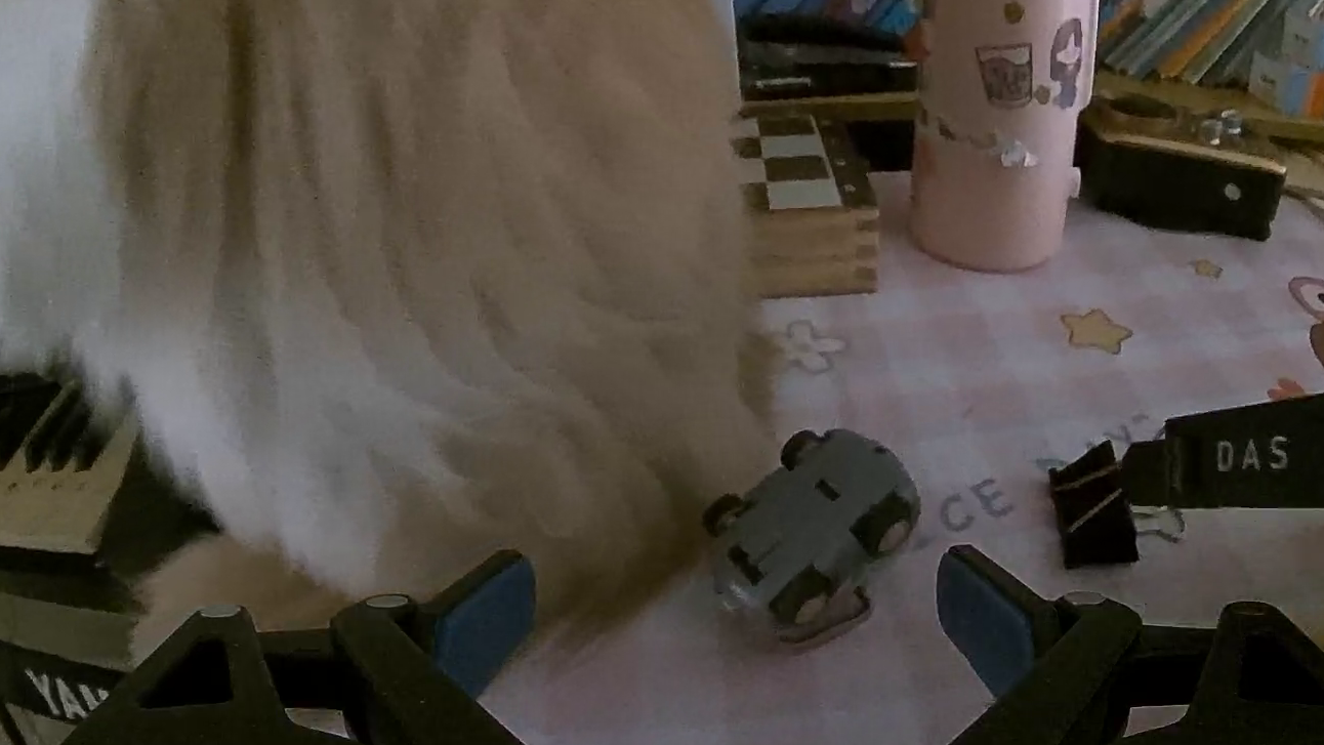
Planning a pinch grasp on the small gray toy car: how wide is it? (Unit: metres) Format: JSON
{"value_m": 0.063}
